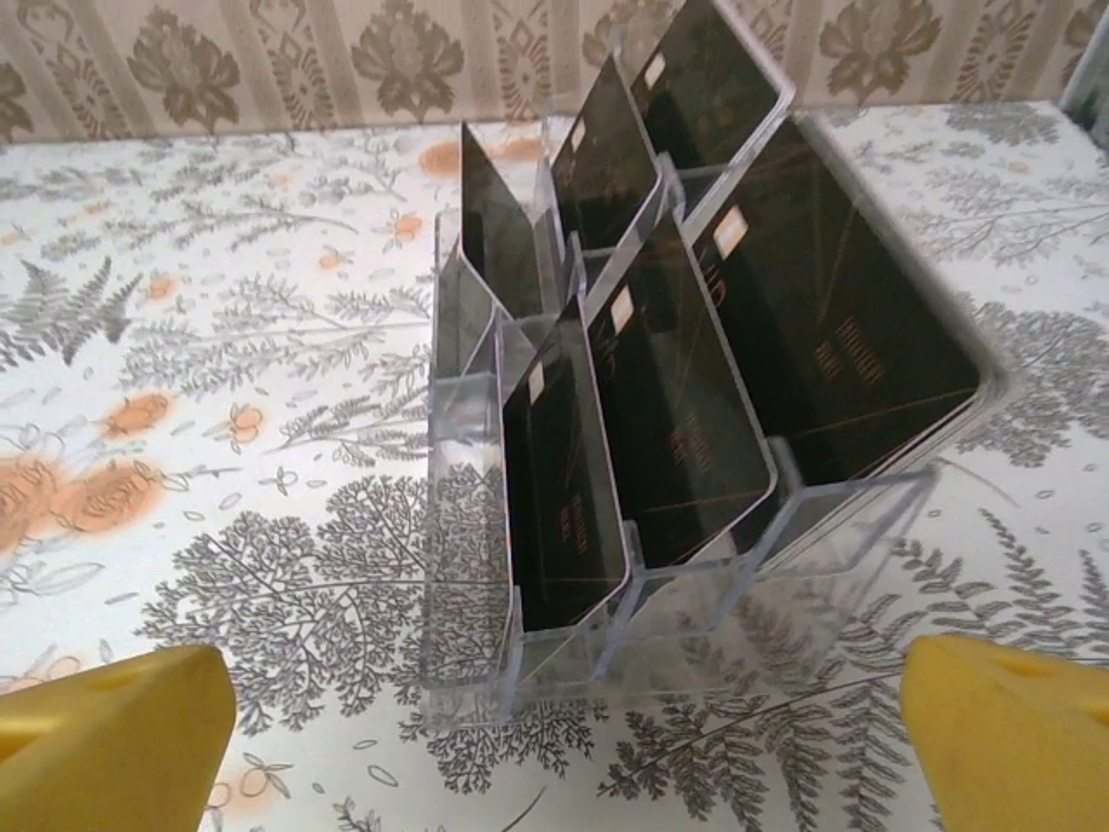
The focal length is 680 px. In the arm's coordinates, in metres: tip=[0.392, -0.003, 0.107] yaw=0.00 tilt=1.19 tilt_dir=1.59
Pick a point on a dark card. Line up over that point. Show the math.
Dark card: at (564, 519)
Going straight down, the gripper lands at: (587, 826)
Gap right in the picture ~ -0.002 m
Gap up in the picture ~ 0.051 m
Picture right, in the arm's axes = (cos(yaw), sin(yaw)) = (cos(0.00), sin(0.00)) = (1.000, 0.000)
Picture up, in the arm's axes = (-sin(yaw), cos(yaw)) = (0.000, 1.000)
Move = gap right * picture right + gap up * picture up = -0.002 * (1.000, 0.000) + 0.051 * (0.000, 1.000) = (-0.002, 0.051) m
New position = tip + move = (0.392, -0.003) + (-0.002, 0.051) = (0.390, 0.048) m
Distance to move = sqrt((-0.002)**2 + 0.051**2) = 0.051 m
Lined up to begin with (within 0.02 m)? 0.051 >= 0.02, so no
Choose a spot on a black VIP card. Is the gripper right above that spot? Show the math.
Black VIP card: at (690, 455)
Going straight down, the gripper lands at: (587, 826)
Gap right in the picture ~ 0.025 m
Gap up in the picture ~ 0.049 m
Picture right, in the arm's axes = (cos(yaw), sin(yaw)) = (cos(0.00), sin(0.00)) = (1.000, 0.000)
Picture up, in the arm's axes = (-sin(yaw), cos(yaw)) = (0.000, 1.000)
Move = gap right * picture right + gap up * picture up = 0.025 * (1.000, 0.000) + 0.049 * (0.000, 1.000) = (0.025, 0.049) m
New position = tip + move = (0.392, -0.003) + (0.025, 0.049) = (0.417, 0.046) m
Distance to move = sqrt(0.025**2 + 0.049**2) = 0.055 m
Lined up (within 0.02 m)? 0.055 >= 0.02, so no
